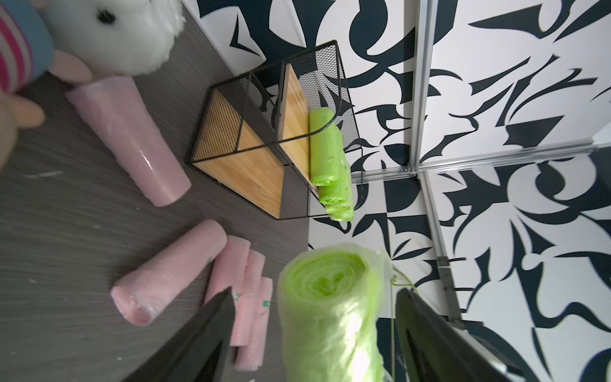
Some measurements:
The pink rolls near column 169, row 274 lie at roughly 9.7 inches from the camera.
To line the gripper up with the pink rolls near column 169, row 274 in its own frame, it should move 6.5 inches left and 4.4 inches down.
